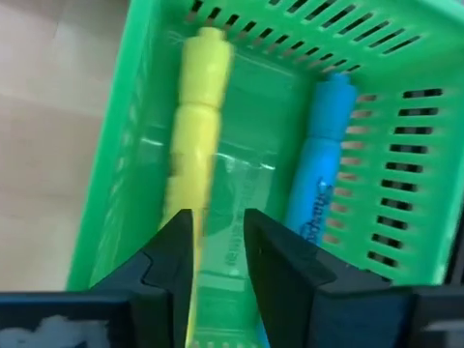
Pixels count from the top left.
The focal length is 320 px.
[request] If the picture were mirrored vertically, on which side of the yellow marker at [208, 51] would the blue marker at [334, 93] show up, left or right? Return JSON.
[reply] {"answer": "right"}
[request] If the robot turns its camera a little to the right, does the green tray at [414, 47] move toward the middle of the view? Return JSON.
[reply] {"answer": "yes"}
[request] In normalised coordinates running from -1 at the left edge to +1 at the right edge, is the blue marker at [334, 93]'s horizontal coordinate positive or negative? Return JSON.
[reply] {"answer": "positive"}
